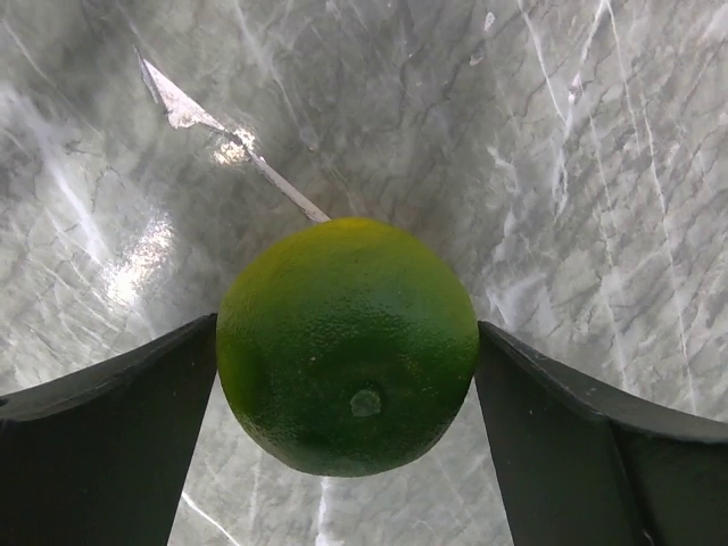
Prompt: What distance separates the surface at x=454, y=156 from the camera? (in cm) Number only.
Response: 14.7

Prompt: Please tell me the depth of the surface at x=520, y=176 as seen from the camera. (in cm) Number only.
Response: 15.2

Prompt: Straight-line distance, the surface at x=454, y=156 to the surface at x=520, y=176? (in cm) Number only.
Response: 2.5

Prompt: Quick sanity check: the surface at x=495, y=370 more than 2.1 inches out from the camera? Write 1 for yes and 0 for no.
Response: 1

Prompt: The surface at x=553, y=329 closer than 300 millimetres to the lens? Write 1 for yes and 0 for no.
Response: 1

